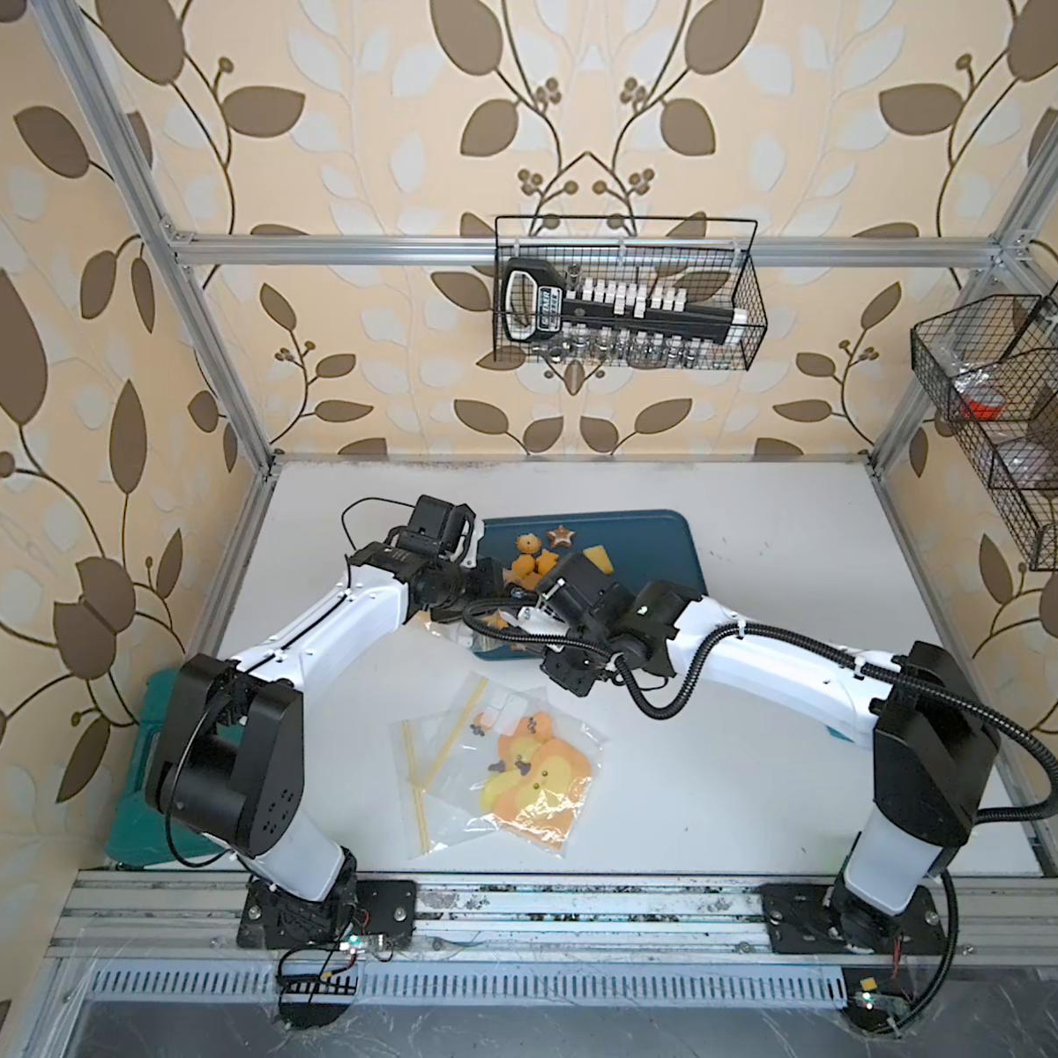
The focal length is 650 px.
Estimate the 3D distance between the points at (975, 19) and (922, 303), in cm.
37.1
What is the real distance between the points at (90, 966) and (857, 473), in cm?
134.6
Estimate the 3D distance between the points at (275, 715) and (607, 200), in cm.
78.3
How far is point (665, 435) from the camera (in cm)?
121.7
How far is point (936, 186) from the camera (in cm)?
87.9
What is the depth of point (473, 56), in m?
0.771
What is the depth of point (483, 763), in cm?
88.4
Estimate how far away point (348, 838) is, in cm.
83.4
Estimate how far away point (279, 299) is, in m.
1.017
